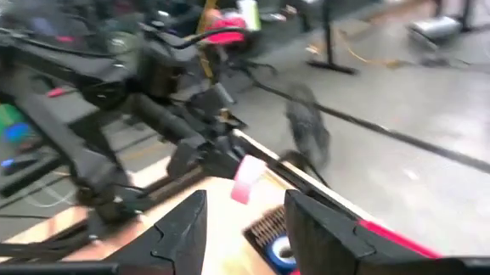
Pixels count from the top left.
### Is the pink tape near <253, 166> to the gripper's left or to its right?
Right

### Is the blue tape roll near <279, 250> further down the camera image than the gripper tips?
Yep

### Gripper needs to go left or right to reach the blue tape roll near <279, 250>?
Right

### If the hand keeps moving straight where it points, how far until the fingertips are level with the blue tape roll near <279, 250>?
0.268 meters

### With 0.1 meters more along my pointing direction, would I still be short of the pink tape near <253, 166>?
Yep

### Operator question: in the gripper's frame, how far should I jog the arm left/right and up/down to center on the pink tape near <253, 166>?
Right by 0.031 meters, down by 0.100 meters

